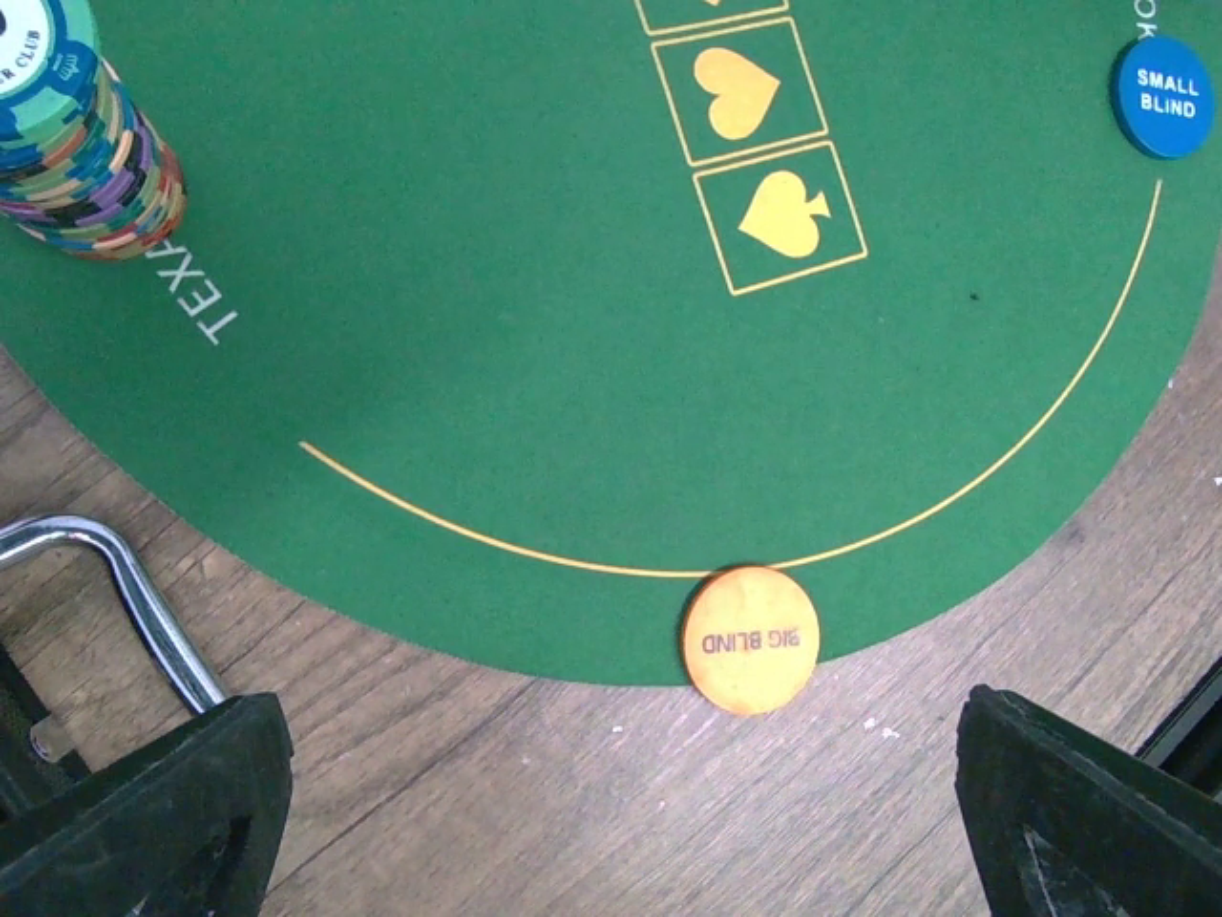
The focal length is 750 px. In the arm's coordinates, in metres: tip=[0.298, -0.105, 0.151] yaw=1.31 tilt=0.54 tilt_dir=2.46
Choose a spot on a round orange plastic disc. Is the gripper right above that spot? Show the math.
Round orange plastic disc: pixel (753, 621)
Where the gripper would land: (515, 602)
Error right in the image ~ 0.078 m
Error up in the image ~ -0.009 m
Image right, in the arm's axes = (cos(yaw), sin(yaw)) = (cos(1.31), sin(1.31)) = (0.258, 0.966)
Image up, in the arm's axes = (-sin(yaw), cos(yaw)) = (-0.966, 0.258)
Move = error right * image right + error up * image up = 0.078 * (0.258, 0.966) + (-0.009) * (-0.966, 0.258) = (0.029, 0.073) m
New position = tip + move = (0.298, -0.105) + (0.029, 0.073) = (0.327, -0.032) m
Length of the move = sqrt(0.029**2 + 0.073**2) = 0.079 m
Lined up (within 0.02 m)? 0.079 >= 0.02, so no
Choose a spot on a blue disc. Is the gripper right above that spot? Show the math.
Blue disc: pixel (1165, 90)
Where the gripper would land: (515, 602)
Error right in the image ~ 0.261 m
Error up in the image ~ 0.195 m
Image right, in the arm's axes = (cos(yaw), sin(yaw)) = (cos(1.31), sin(1.31)) = (0.258, 0.966)
Image up, in the arm's axes = (-sin(yaw), cos(yaw)) = (-0.966, 0.258)
Move = error right * image right + error up * image up = 0.261 * (0.258, 0.966) + 0.195 * (-0.966, 0.258) = (-0.121, 0.302) m
New position = tip + move = (0.298, -0.105) + (-0.121, 0.302) = (0.177, 0.197) m
Length of the move = sqrt((-0.121)**2 + 0.302**2) = 0.325 m
Lined up (within 0.02 m)? 0.325 >= 0.02, so no
